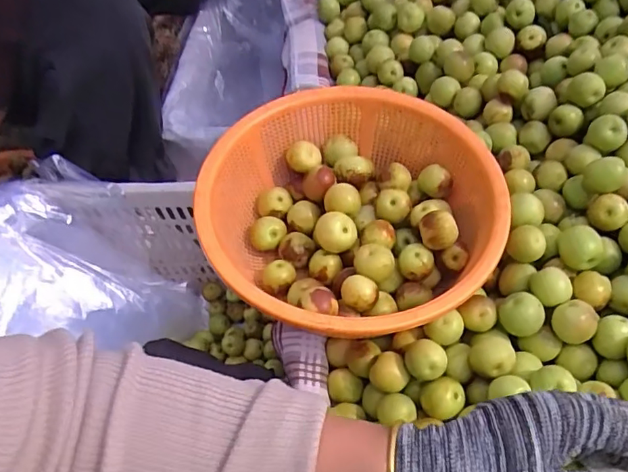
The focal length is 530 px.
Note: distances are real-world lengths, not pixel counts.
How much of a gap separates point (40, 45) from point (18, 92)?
5.98 inches

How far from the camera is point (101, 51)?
751 millimetres

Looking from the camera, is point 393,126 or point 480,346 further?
point 393,126

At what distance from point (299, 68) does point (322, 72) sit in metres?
0.030

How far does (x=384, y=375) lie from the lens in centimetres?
41.9

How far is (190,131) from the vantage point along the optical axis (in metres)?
0.929

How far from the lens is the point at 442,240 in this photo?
44.9 centimetres

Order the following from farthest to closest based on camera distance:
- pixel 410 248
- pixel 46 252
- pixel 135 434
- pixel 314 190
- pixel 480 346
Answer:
pixel 46 252 → pixel 314 190 → pixel 410 248 → pixel 480 346 → pixel 135 434

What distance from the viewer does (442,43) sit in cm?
61.8

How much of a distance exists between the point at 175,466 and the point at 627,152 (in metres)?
0.451

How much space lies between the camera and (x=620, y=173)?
17.39 inches

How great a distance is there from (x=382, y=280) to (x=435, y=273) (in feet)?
0.165

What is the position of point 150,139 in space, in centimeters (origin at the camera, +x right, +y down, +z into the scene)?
(-25.4, -14.9, 86.1)

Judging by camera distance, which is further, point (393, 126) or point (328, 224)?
point (393, 126)

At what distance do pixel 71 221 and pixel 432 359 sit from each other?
664 millimetres

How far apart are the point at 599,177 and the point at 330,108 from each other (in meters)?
0.261

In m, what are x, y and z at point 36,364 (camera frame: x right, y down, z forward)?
(-0.147, 0.069, 0.289)

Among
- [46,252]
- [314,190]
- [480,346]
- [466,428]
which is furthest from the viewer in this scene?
[46,252]

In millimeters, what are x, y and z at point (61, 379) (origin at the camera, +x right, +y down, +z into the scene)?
(-134, 77, 287)

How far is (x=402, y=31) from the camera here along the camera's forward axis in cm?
67.9

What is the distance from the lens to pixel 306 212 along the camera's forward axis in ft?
1.732

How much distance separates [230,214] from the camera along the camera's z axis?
1.679 feet

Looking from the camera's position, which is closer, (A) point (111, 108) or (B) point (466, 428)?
(B) point (466, 428)
